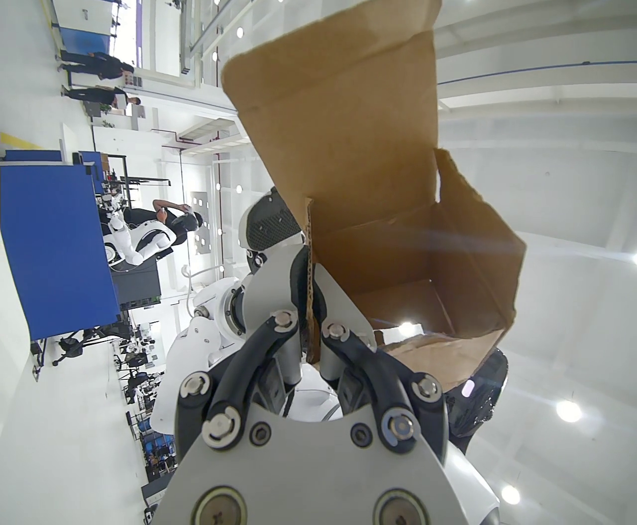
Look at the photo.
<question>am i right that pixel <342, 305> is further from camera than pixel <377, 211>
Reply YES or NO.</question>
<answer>NO.</answer>
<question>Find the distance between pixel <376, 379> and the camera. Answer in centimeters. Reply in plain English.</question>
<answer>The camera's distance to pixel <376, 379> comes out to 7 centimetres.</answer>
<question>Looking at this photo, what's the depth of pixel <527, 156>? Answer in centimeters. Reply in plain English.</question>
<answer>From the viewpoint of this photo, pixel <527, 156> is 348 centimetres away.</answer>
